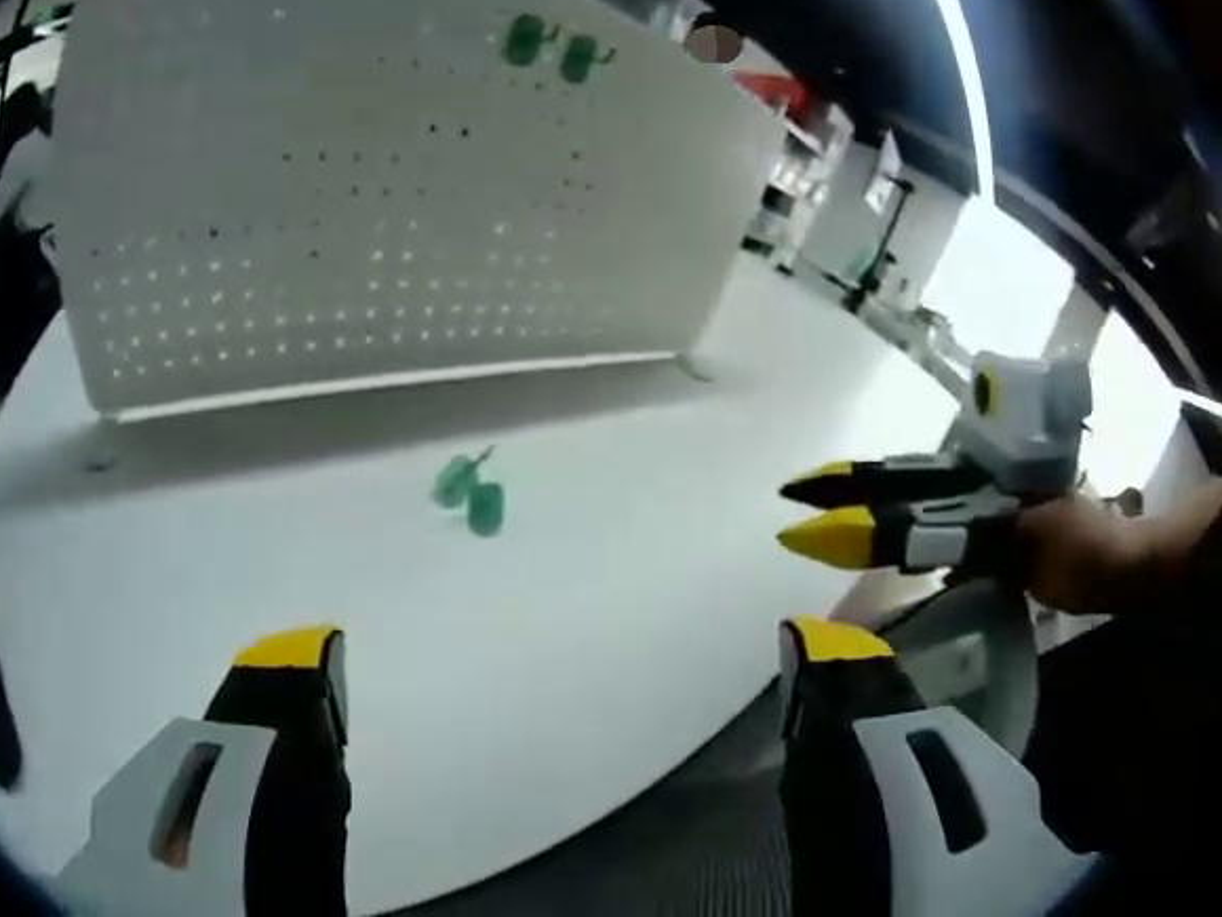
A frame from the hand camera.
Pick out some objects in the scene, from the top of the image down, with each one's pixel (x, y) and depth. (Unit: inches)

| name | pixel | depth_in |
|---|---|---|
| green plastic hook | [525, 36] | 9.5 |
| green plastic hook | [580, 57] | 10.7 |
| green plastic hook | [458, 479] | 12.8 |

